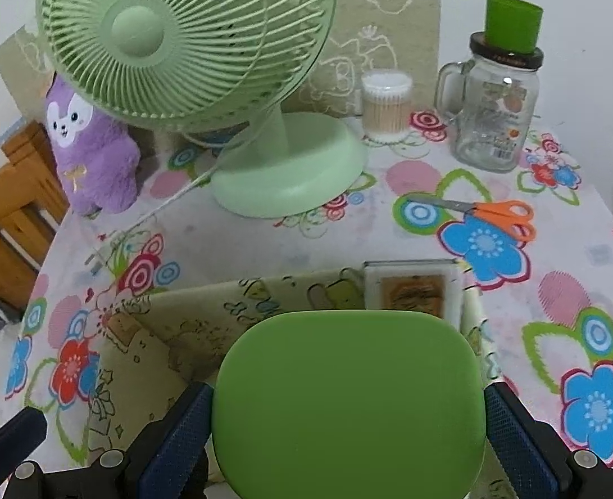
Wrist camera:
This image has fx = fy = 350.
what is distance of pixel (325, 313) to the camera
a: 11.6 cm b: 6.2 cm

a: 11.6 cm

Estimate the camera's range to pixel (416, 485).
a: 4.3 cm b: 8.1 cm c: 15.2 cm

b: 8.1 cm

I want to know how far pixel (325, 18) is from the camera.
a: 4.5 cm b: 17.2 cm c: 11.0 cm d: 7.0 cm

b: 17.2 cm

What's the depth to pixel (401, 149)?
a: 37.0 cm b: 58.7 cm

a: 37.0 cm

